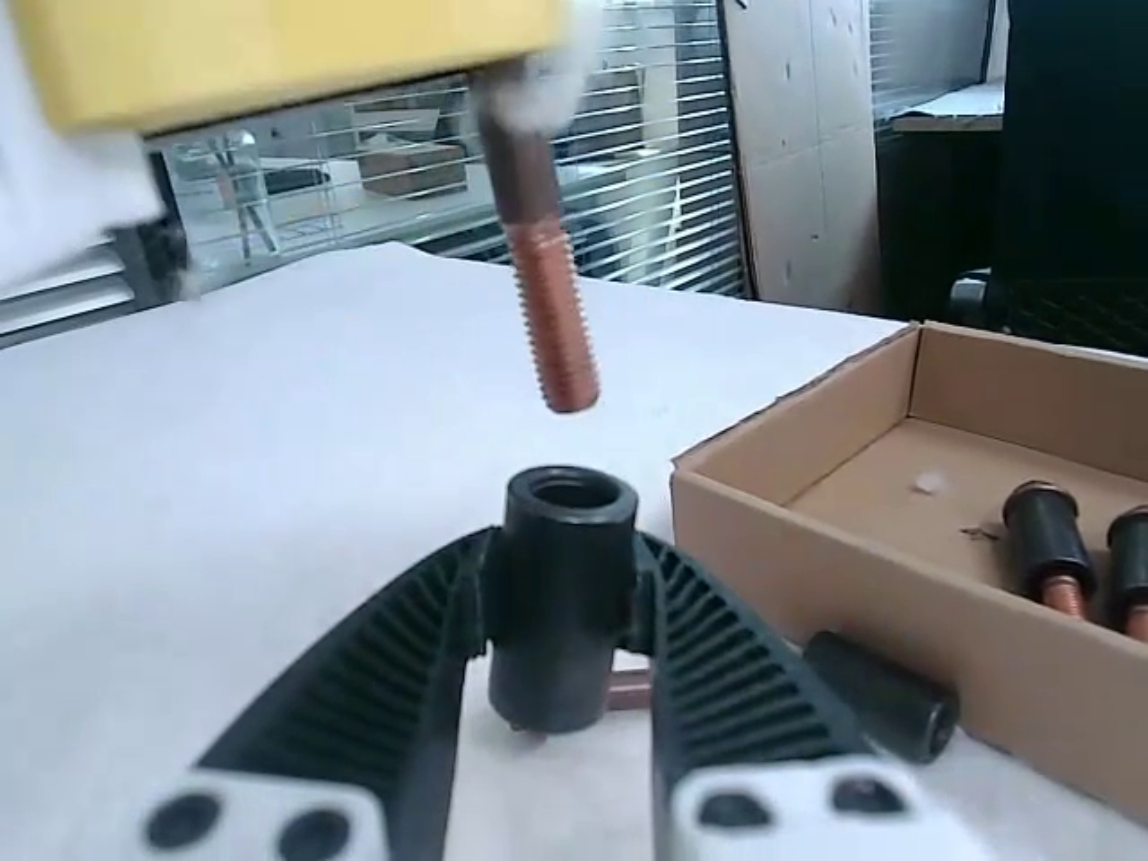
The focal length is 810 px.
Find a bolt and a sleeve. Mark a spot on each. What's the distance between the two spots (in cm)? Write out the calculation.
Bolt: pixel (537, 253), depth ≈ 12.7 cm
Sleeve: pixel (558, 630), depth ≈ 11.9 cm
Gap across the image ≈ 5.7 cm
Depth gap = 12.7 − 11.9 = 0.8 cm
Straight-line distance = √(gap across the image² + depth gap²) = √(5.7² + 0.8²) = 5.8 cm
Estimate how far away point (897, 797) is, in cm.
7.7
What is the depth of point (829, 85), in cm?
164.9
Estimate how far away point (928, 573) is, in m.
0.195
